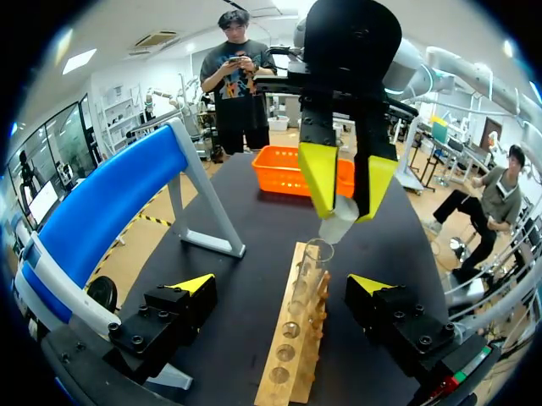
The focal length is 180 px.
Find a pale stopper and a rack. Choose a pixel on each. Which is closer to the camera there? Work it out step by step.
Pale stopper: pixel (337, 225), depth ≈ 9.5 cm
Rack: pixel (288, 364), depth ≈ 14.5 cm
Compare the depths: 9.5 < 14.5
Answer: pale stopper
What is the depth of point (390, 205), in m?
0.48
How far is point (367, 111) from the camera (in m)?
0.10
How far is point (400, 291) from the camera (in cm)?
6.3
